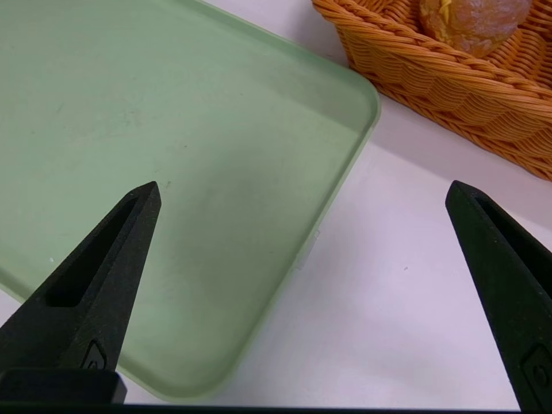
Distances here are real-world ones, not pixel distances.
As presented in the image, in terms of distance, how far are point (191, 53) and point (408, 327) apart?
0.267 metres

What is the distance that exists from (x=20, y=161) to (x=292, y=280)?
21.5 centimetres

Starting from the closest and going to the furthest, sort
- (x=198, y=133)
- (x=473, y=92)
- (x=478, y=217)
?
1. (x=478, y=217)
2. (x=473, y=92)
3. (x=198, y=133)

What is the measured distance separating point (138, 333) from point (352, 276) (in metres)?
0.142

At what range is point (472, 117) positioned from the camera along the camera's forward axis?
261 millimetres

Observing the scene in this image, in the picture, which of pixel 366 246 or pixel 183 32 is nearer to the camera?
pixel 366 246

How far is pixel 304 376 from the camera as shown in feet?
0.740

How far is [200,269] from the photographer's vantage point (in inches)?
9.66

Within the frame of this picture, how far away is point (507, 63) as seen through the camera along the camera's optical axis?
1.020 feet

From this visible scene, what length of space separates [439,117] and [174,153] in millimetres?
203

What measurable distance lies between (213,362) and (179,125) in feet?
0.563

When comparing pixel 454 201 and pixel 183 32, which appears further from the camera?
pixel 183 32

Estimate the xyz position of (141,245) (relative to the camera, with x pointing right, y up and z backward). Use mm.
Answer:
(-37, -11, -102)

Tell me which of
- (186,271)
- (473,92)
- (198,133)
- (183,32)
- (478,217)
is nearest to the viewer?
(478,217)

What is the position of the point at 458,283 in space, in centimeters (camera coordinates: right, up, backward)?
(12.2, -5.2, -25.1)

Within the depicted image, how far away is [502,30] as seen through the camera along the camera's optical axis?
0.915 ft

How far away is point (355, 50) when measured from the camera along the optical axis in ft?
0.859

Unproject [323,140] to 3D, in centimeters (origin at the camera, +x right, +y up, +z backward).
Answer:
(3.6, 5.0, -28.4)

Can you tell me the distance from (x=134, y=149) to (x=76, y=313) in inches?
8.89

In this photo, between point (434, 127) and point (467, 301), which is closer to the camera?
point (467, 301)

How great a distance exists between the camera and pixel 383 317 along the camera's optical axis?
24.1cm

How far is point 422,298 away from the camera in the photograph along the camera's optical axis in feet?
0.806

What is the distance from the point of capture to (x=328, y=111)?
11.56 inches
